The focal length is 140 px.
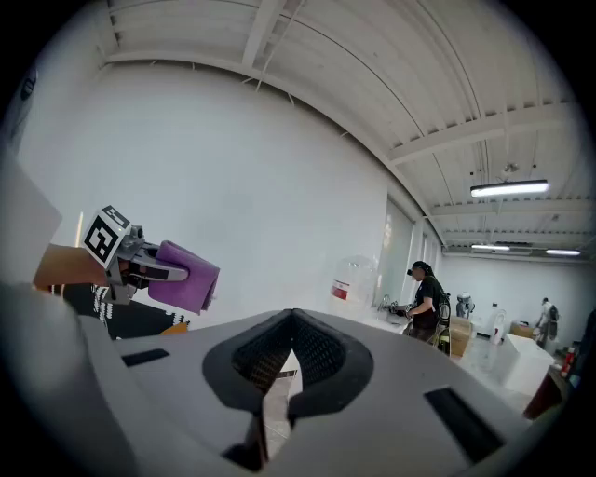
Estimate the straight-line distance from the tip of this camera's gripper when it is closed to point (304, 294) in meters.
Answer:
1.126

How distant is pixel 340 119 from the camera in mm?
1151

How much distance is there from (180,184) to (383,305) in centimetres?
239.5

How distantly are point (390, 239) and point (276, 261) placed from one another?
1.911 metres

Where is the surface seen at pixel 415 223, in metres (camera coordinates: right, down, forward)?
(2.490, -0.335, 2.439)

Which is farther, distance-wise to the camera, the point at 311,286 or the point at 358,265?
the point at 311,286

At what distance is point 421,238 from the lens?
7.664ft

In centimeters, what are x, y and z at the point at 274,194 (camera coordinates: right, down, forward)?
(-18.0, -34.3, 103.9)

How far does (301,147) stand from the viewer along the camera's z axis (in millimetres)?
1141

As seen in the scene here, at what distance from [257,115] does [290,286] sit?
4.883 feet

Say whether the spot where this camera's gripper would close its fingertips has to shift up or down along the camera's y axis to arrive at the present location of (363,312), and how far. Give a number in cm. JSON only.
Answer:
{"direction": "down", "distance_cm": 39.5}

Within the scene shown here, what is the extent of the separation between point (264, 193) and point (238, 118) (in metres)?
0.694

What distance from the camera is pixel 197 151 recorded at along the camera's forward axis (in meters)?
0.783

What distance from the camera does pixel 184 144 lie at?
2.412 feet

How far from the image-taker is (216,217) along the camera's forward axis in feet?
2.825

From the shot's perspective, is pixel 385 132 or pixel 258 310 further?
pixel 385 132

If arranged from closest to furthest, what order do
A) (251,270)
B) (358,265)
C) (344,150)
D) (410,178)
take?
1. (358,265)
2. (251,270)
3. (344,150)
4. (410,178)

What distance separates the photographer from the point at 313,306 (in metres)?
1.186

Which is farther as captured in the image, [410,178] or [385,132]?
[410,178]

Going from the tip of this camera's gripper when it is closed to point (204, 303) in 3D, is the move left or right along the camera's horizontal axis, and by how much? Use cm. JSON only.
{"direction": "left", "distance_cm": 19.8}

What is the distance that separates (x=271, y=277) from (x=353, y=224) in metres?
0.976

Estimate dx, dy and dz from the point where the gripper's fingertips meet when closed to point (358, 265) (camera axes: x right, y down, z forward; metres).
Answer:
(0.381, 0.112, 0.701)

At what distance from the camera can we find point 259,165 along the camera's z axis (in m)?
0.984

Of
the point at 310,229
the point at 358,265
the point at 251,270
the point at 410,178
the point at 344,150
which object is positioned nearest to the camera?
the point at 358,265

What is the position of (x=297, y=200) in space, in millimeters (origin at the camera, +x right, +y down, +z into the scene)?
(-1, -313, 1125)

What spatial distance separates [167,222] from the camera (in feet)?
2.334

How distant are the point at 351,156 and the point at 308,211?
0.939 m
